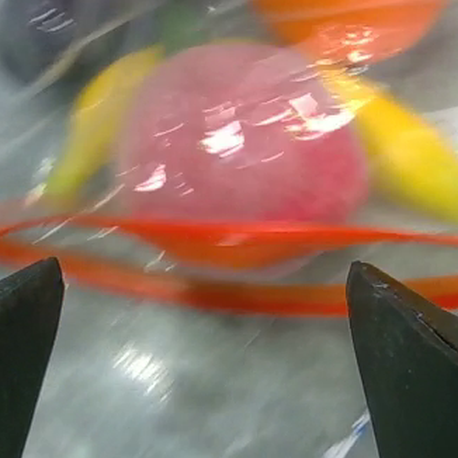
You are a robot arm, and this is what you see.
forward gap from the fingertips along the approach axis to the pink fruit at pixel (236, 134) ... 6 cm
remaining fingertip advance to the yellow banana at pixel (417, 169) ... 6 cm
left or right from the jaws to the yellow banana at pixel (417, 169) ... Right
